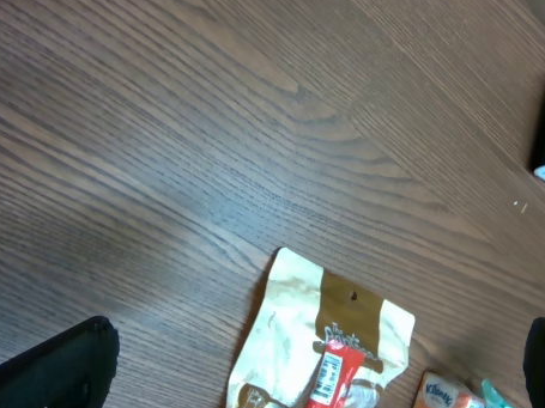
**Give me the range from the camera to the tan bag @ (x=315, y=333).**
27.4 cm

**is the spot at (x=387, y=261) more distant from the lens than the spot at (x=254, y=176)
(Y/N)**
Y

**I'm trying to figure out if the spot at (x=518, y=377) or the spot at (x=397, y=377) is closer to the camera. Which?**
the spot at (x=397, y=377)

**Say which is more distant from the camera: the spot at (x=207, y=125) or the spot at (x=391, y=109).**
the spot at (x=391, y=109)

